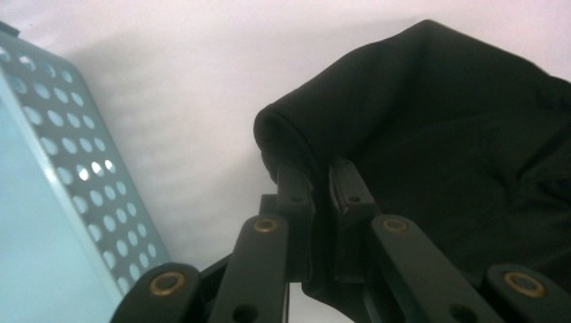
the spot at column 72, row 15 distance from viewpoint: 0.191 meters
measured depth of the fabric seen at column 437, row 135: 0.187 meters
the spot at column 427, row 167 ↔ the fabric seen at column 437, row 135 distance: 0.022 meters
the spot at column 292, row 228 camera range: 0.080 meters
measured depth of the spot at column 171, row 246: 0.214 meters
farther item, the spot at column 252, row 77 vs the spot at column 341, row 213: The spot at column 252, row 77
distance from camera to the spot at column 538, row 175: 0.190 meters
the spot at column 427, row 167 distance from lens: 0.187 meters
